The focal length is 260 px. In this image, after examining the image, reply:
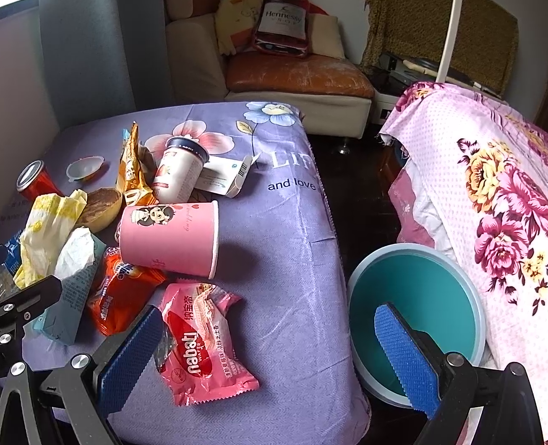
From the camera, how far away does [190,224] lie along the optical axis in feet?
0.66

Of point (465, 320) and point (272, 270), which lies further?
point (465, 320)

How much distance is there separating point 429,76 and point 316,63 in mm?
702

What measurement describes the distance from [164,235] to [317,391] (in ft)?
0.60

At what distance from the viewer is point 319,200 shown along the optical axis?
337mm

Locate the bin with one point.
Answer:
[416,321]

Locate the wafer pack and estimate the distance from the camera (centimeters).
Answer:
(202, 342), 18.5 centimeters

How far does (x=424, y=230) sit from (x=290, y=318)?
512mm

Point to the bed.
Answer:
[525, 216]

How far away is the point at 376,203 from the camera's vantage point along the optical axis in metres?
1.08

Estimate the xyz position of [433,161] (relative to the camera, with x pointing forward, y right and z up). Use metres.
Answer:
(0.509, 0.371, 0.147)

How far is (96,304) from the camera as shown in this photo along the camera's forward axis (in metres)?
0.15

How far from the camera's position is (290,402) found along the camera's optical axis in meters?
0.17

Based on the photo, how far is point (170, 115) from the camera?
481 millimetres

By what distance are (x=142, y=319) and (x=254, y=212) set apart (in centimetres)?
23.1

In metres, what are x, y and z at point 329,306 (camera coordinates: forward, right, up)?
(0.233, 0.053, -0.080)

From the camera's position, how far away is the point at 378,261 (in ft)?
1.13

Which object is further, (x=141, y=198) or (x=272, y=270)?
(x=272, y=270)

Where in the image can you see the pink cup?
(172, 237)

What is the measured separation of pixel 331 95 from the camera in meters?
0.97

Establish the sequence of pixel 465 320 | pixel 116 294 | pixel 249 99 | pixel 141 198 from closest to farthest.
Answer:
1. pixel 116 294
2. pixel 141 198
3. pixel 465 320
4. pixel 249 99
